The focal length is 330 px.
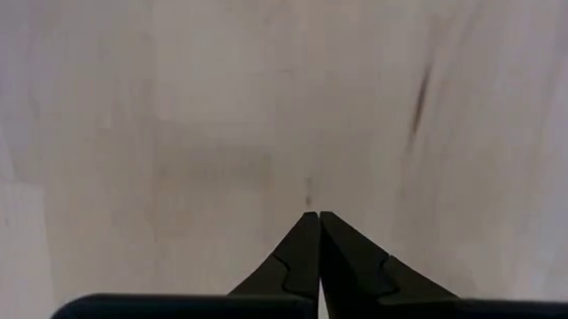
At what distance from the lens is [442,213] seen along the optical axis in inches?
4.97

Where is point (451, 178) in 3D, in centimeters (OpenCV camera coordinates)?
(6.2, 0.7, 12.4)

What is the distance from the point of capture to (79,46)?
12.2 cm

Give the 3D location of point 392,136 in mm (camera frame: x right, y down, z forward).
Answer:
(40, -8, 123)

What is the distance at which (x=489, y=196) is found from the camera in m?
0.125

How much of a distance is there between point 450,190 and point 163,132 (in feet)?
0.361

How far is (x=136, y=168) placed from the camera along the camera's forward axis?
128 mm

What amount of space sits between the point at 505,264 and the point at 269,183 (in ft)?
0.318

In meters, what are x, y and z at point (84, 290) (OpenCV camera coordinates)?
(-0.085, 0.056, 0.138)

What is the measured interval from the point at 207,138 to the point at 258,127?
0.020 m

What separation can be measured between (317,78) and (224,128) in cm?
3.9

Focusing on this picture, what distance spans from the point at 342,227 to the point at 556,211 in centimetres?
9.3

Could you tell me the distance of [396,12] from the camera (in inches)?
4.57

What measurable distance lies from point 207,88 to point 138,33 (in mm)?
32

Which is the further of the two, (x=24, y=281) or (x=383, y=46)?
(x=24, y=281)

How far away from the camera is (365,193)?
0.126m

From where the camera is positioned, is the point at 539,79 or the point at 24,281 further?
the point at 24,281

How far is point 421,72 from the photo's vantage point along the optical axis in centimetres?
11.9

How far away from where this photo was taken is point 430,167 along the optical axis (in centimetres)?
12.4

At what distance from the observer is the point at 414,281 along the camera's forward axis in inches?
2.41
